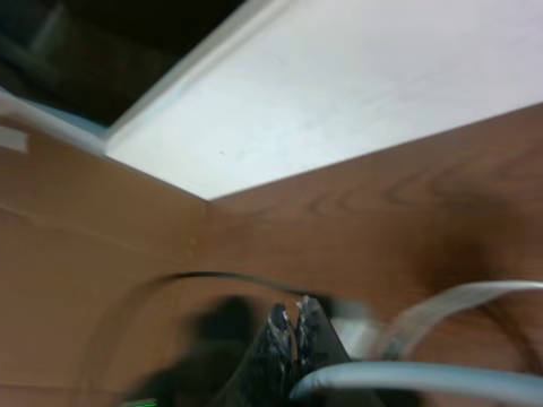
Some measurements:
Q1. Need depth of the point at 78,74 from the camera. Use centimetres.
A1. 105 cm

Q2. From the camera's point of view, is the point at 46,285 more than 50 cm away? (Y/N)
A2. Y

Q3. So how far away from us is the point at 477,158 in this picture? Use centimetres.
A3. 58 cm

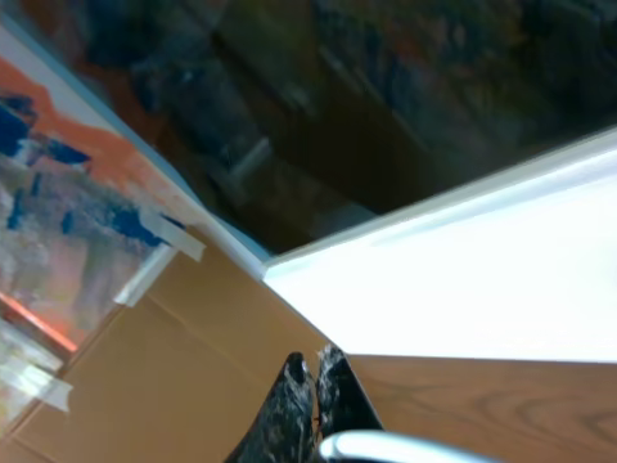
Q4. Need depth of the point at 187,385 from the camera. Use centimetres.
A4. 104 cm

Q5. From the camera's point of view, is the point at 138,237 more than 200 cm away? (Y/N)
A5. N

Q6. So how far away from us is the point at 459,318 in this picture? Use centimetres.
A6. 81 cm

